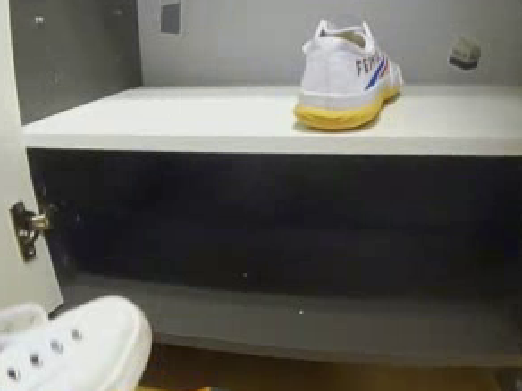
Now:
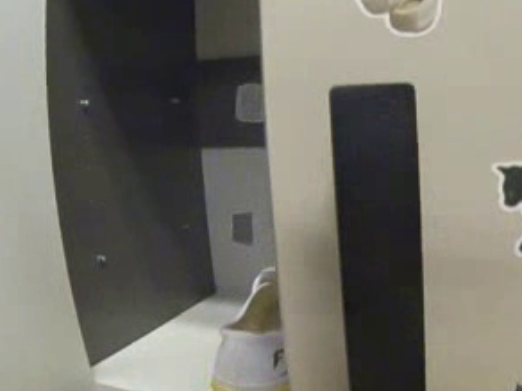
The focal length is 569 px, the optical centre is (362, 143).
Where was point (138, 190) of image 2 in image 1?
out of view
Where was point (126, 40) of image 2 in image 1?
out of view
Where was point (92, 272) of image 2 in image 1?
[31, 30]
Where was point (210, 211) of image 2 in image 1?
[139, 1]
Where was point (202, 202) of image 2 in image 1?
out of view
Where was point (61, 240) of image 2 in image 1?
out of view
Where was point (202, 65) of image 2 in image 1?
out of view
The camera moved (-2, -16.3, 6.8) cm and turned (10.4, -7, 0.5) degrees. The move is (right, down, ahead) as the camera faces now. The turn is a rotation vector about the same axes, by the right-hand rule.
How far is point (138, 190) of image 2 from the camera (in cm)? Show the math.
Match in image 1: out of view, so can't triangulate
Estimated depth ≈ 54.5 cm
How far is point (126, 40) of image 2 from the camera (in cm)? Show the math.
Match in image 1: out of view, so can't triangulate
Estimated depth ≈ 52.9 cm
